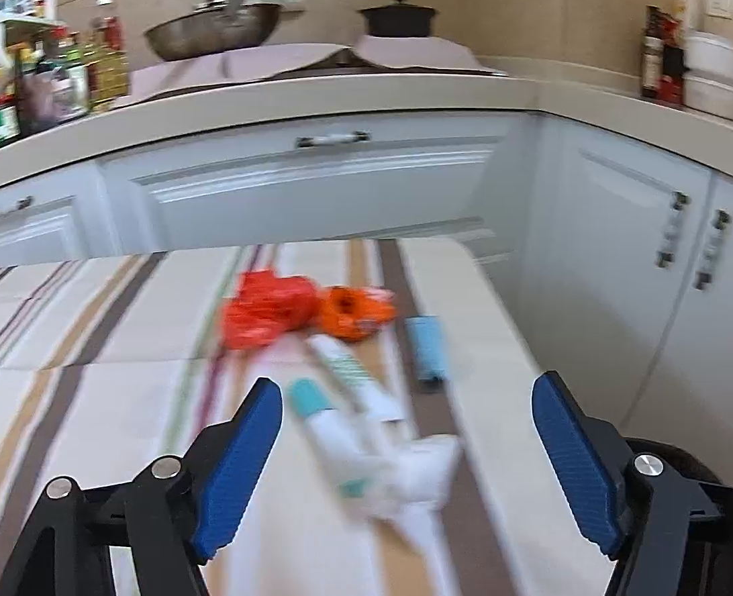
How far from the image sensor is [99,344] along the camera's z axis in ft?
1.041

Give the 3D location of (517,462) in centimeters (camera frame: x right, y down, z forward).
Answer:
(8.5, 9.6, 21.2)

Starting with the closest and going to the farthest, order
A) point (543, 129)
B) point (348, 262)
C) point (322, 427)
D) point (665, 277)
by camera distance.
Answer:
point (322, 427) < point (348, 262) < point (665, 277) < point (543, 129)

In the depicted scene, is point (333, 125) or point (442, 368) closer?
point (442, 368)

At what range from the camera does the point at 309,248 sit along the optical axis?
460 mm

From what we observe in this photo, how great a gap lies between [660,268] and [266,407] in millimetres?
628

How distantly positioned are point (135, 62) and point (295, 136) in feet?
2.377

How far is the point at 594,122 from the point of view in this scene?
559 millimetres

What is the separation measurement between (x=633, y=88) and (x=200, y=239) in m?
1.033

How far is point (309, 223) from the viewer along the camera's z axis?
27.46 inches

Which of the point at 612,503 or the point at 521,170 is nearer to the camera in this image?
the point at 612,503

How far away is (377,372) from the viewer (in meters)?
0.285

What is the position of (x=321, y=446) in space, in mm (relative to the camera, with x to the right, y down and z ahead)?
(-27, 88, 232)

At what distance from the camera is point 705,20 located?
60.6cm

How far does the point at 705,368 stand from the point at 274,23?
1.018 m

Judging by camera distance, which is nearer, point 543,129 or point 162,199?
point 162,199

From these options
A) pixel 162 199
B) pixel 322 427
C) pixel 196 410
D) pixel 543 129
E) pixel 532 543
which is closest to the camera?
pixel 532 543

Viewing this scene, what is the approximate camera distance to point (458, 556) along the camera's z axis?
168 mm

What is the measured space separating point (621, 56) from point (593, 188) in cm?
46.6

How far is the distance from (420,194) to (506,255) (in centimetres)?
26.9

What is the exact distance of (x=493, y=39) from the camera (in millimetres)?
931

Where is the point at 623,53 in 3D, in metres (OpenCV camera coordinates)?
(0.613, -0.595, 0.726)

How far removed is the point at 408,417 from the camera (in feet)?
0.820
